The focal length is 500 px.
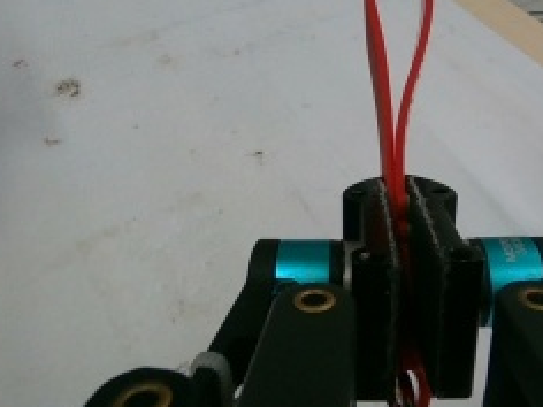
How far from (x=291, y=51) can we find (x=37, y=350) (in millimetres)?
273

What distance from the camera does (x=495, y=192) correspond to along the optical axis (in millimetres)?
303

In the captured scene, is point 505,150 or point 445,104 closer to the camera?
point 505,150

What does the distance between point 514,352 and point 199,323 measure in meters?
0.214

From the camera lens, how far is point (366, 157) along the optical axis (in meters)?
0.327

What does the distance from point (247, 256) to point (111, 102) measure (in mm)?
168

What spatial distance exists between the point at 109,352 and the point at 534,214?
25.1 centimetres

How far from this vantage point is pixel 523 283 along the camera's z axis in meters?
0.070

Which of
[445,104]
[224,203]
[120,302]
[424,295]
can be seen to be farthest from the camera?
[445,104]

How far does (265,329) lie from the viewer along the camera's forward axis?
0.217 ft

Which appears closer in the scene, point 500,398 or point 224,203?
point 500,398

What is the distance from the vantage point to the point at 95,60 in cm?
40.5

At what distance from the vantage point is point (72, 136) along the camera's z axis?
0.353m

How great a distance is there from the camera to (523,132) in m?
0.334

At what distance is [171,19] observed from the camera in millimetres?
439

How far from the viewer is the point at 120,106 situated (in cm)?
37.0

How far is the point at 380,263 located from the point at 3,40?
0.439m

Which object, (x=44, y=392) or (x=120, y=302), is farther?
(x=120, y=302)

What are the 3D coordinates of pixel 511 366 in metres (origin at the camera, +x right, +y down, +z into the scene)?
(0.032, 0.022, 0.063)

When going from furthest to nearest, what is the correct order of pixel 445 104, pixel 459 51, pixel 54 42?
pixel 54 42 > pixel 459 51 > pixel 445 104

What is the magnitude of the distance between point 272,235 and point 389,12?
0.259 m

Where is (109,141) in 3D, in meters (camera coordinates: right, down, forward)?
(-0.105, -0.041, 0.348)

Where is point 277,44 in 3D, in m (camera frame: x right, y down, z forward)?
(0.006, -0.129, 0.410)
